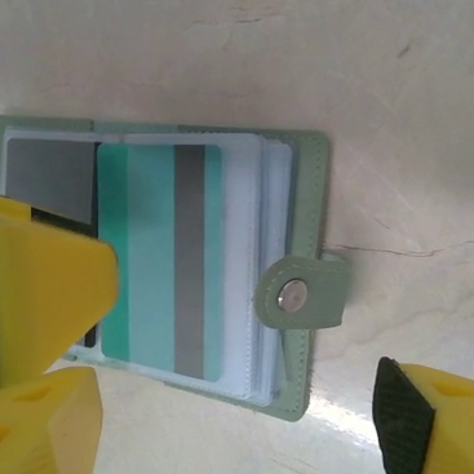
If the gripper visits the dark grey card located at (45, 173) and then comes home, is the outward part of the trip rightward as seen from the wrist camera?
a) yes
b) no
b
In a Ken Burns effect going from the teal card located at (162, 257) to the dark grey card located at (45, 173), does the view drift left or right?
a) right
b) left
b
